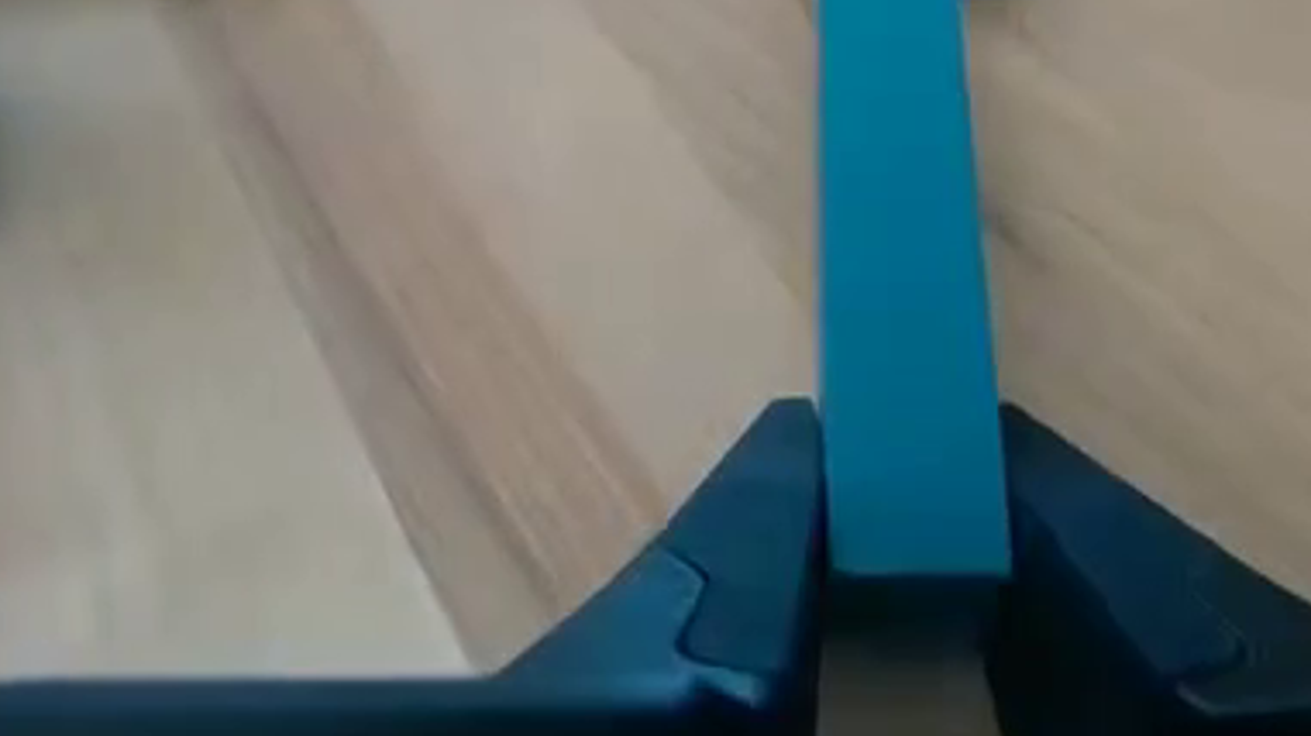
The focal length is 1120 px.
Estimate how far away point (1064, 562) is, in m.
0.073
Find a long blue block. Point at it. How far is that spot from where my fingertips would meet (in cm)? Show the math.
Where the fingertips would meet: pixel (889, 476), depth ≈ 11.0 cm
Long blue block: pixel (910, 383), depth ≈ 8.9 cm
Ahead = object depth − fingertip depth = 8.9 − 11.0 = -2.1 cm
Right of the fingertips ≈ 0.0 cm
Down from the fingertips ≈ -1.1 cm
Distance = √(ahead² + right² + down²) = √((-2.1)² + 0.0² + (-1.1)²) = 2.4 cm
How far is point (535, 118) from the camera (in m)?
0.129
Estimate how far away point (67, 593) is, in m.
0.098
